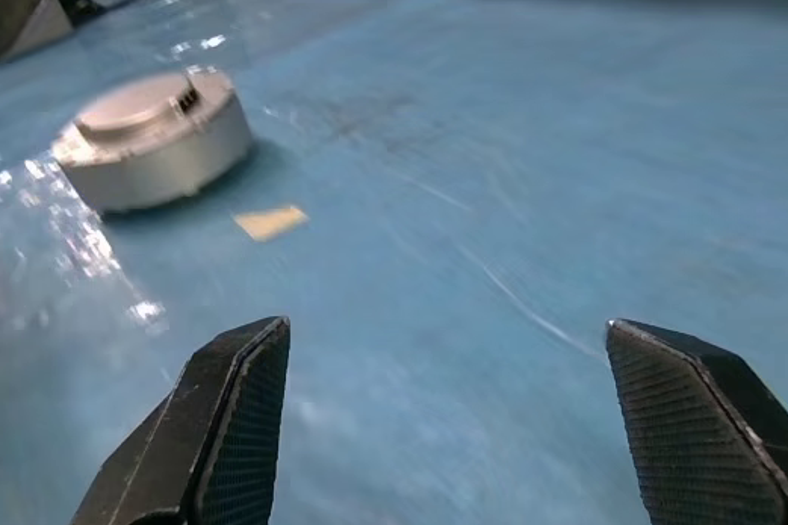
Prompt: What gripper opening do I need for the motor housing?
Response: 95 mm

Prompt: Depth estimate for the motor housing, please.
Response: 281 mm

